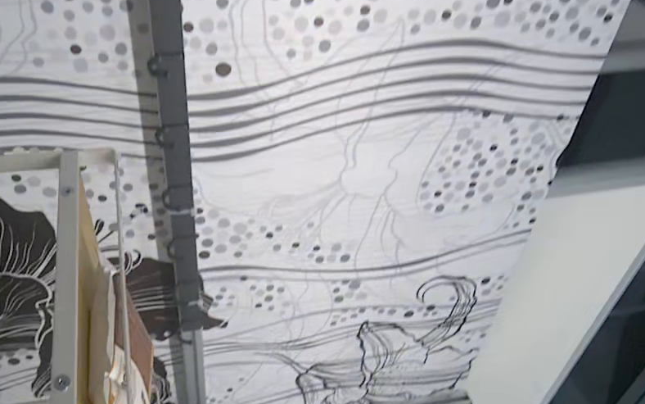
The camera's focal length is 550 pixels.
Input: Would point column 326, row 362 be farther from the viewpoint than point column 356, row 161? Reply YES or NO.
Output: YES
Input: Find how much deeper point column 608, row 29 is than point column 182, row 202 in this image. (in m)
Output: 0.112 meters
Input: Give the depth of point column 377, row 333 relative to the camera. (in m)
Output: 0.943 meters
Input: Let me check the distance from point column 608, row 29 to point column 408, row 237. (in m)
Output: 0.318 meters
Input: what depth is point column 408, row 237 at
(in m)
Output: 0.836 meters
